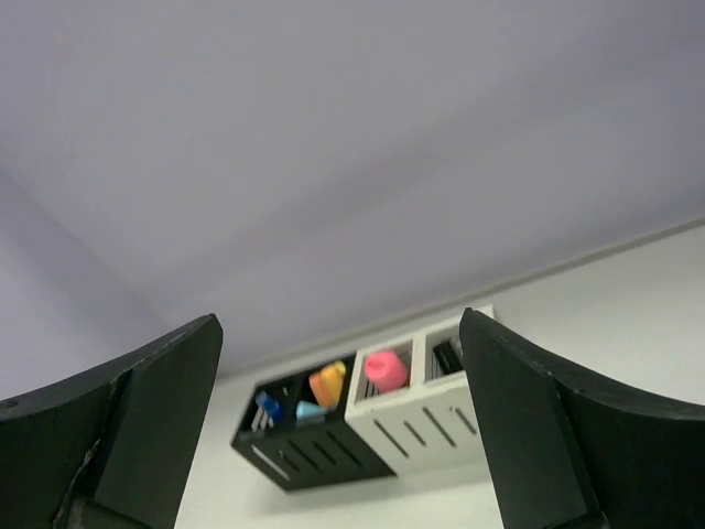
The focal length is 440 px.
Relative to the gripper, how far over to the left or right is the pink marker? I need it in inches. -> right 1.6 inches
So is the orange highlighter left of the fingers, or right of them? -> left
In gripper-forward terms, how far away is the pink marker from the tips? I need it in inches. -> 5.6 inches
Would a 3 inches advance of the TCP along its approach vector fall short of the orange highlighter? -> yes
